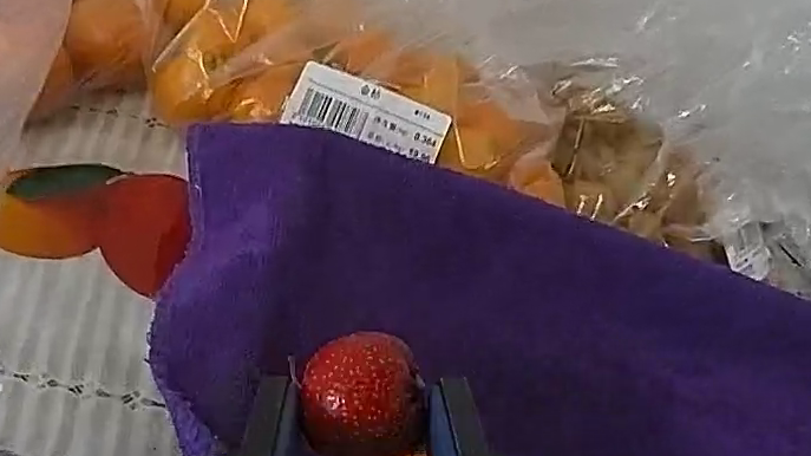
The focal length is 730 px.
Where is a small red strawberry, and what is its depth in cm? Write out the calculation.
Location: (363, 404)
Edges: (302, 401), (422, 393)
Apparent size = √((422 − 302)² + (401 − 393)²) = 120 px
Physical size ≈ 2.0 cm
Distance from the camera = focal length × physical size / apparent size = 730 × 2.0 / 120 = 12.2 cm
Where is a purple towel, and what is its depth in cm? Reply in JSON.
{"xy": [691, 409], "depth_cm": 24.5}
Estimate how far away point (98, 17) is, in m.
0.26
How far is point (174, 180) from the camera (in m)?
0.25
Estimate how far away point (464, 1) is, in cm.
28.3
